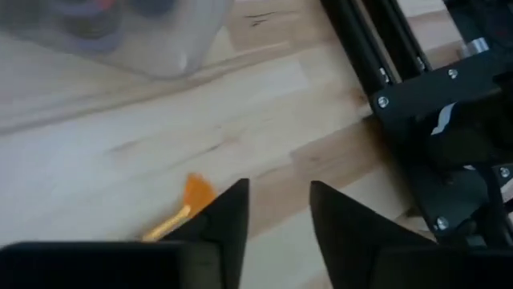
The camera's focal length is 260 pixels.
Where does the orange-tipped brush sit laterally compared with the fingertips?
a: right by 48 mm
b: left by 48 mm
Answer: b
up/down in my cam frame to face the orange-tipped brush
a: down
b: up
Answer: a
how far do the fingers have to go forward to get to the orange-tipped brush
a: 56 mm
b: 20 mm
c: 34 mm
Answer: a
